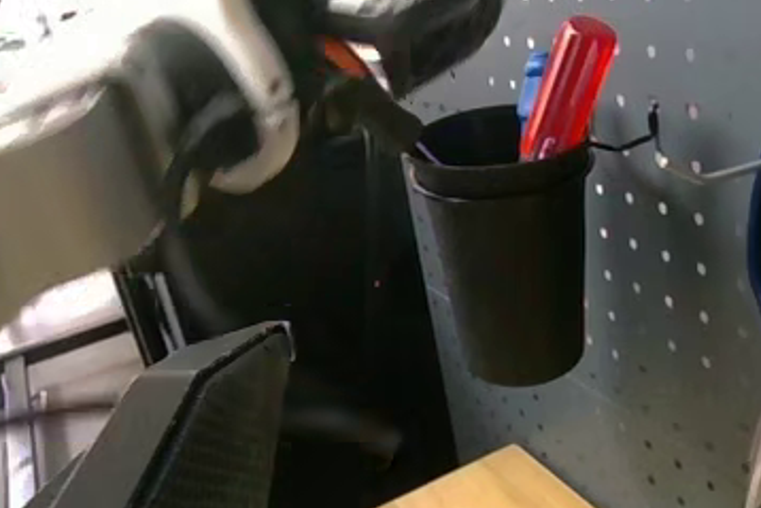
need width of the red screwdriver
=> around 23 mm
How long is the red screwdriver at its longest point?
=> around 59 mm
